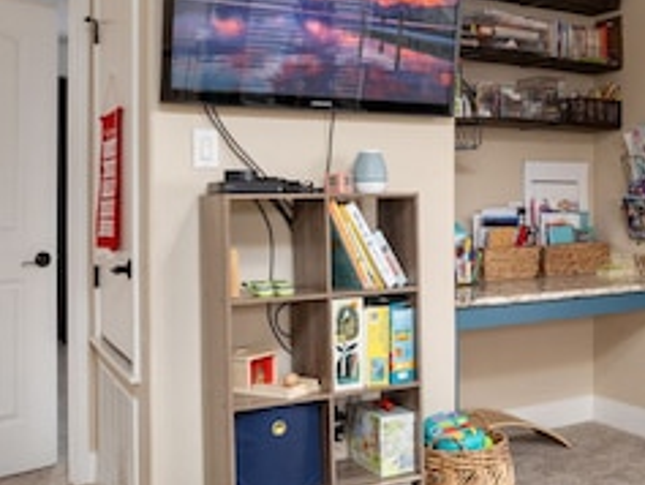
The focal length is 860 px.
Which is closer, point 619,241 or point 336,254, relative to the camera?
point 336,254

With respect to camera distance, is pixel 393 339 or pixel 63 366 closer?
pixel 393 339

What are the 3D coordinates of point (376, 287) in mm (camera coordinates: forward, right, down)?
(2573, 171, 131)

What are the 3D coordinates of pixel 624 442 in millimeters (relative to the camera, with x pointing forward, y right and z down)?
(3697, 1342, 898)

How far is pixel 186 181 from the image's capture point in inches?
106

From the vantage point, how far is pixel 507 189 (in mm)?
3857

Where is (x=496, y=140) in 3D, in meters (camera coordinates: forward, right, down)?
(3.83, 0.79, -0.46)

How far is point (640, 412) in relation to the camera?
377cm

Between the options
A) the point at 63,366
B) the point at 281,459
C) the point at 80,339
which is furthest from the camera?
the point at 63,366

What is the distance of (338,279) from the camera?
267cm

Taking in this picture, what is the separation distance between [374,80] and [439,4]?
14.1 inches

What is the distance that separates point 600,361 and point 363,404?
5.74 feet

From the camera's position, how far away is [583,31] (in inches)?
148

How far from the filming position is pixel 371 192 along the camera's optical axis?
2647 mm

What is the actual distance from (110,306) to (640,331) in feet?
7.34

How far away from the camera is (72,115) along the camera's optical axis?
3649mm

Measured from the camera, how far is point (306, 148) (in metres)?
2.82

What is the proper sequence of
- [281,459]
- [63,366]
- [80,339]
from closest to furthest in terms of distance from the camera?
[281,459]
[80,339]
[63,366]

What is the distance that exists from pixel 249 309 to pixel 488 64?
5.65 ft

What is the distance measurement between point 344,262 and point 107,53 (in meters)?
1.26

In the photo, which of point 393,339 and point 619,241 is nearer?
point 393,339

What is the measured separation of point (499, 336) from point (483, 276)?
15.6 inches

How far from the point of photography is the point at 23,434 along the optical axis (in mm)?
3853
